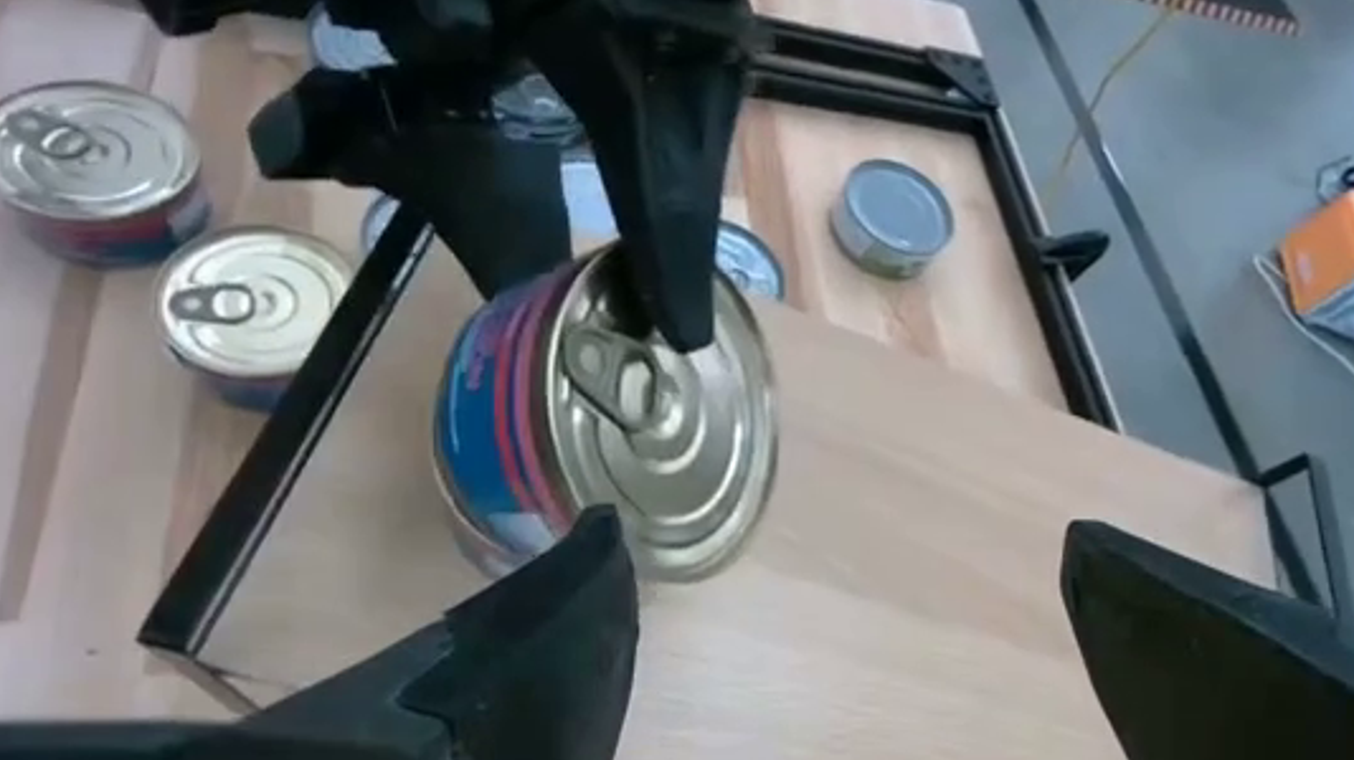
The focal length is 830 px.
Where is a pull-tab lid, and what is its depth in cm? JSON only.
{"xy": [663, 426], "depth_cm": 19.6}
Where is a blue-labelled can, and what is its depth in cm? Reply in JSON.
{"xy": [257, 279], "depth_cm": 39.0}
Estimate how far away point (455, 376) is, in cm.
18.9
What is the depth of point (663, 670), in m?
0.265
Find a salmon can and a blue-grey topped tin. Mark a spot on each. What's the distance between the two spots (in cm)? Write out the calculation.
Salmon can: pixel (87, 150), depth: about 39.0 cm
Blue-grey topped tin: pixel (893, 214), depth: about 58.3 cm
Offset across the image: about 41.1 cm
Depth offset = 58.3 - 39.0 = 19.3 cm
Distance = sqrt(offset across the image^2 + depth offset^2) = sqrt(41.1^2 + 19.3^2) = 45.4 cm
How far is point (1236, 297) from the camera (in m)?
2.546
